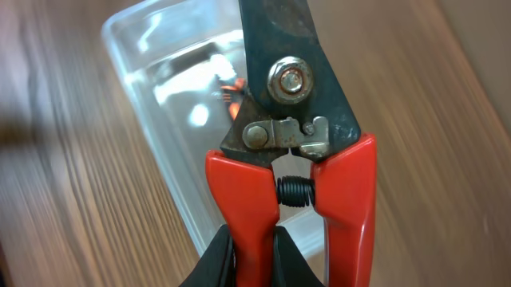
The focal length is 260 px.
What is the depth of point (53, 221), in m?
0.34
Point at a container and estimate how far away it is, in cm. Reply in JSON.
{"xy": [172, 39], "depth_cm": 38.0}
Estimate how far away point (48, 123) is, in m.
0.35
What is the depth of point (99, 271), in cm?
33.2
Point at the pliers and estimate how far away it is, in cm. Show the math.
Position in the image: (295, 116)
Opposite edges: (222, 142), (376, 145)
Size in the image = √((376 − 222)² + (145 − 142)²) = 154 px
Real size ≈ 4.6 cm
Distance = focal length × real size ÷ size in the image = 260 × 4.6 ÷ 154 = 7.8 cm
